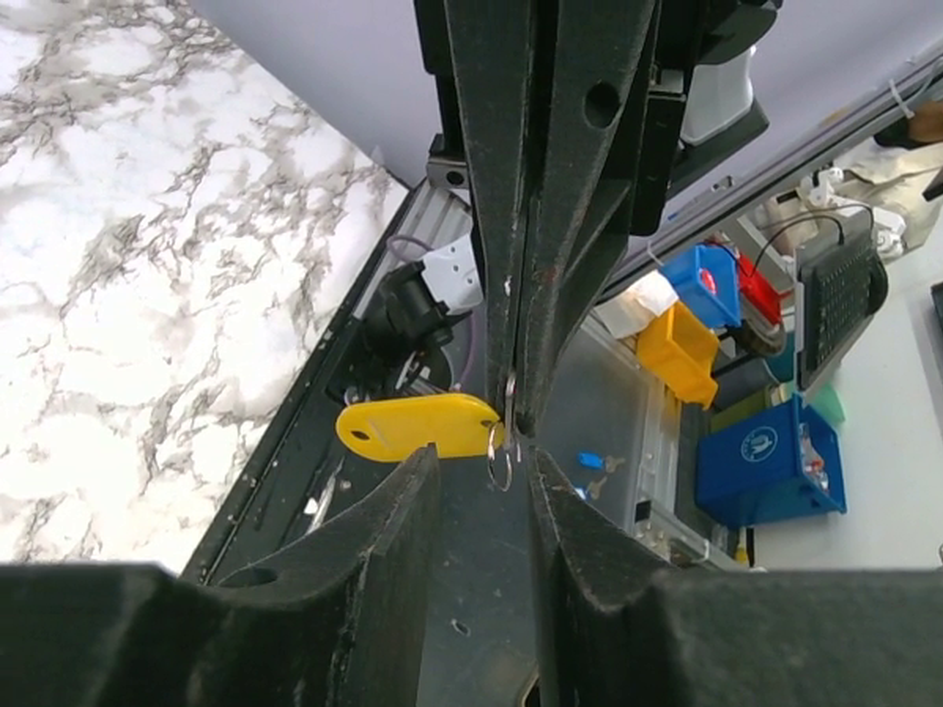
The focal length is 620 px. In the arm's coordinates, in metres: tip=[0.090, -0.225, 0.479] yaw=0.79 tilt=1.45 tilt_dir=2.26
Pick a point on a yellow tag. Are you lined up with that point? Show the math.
Yellow tag: pixel (389, 429)
Spot straight below the gripper: (107, 658)
Error right in the picture ≈ -0.013 m, ignoring height (the point only appears right of the landing spot because of the viewpoint)
Error up in the picture ≈ 0.015 m
Picture right, in the arm's axes = (cos(yaw), sin(yaw)) = (cos(0.79), sin(0.79)) = (0.704, 0.710)
Picture up, in the arm's axes = (-sin(yaw), cos(yaw)) = (-0.710, 0.704)
Move = error right * picture right + error up * picture up = -0.013 * (0.704, 0.710) + 0.015 * (-0.710, 0.704) = (-0.020, 0.001) m
New position = tip + move = (0.090, -0.225) + (-0.020, 0.001) = (0.070, -0.224) m
Distance to move = sqrt((-0.020)^2 + 0.001^2) = 0.02002 m
Lined up (within 0.02 m)? 0.02002 >= 0.02, so no
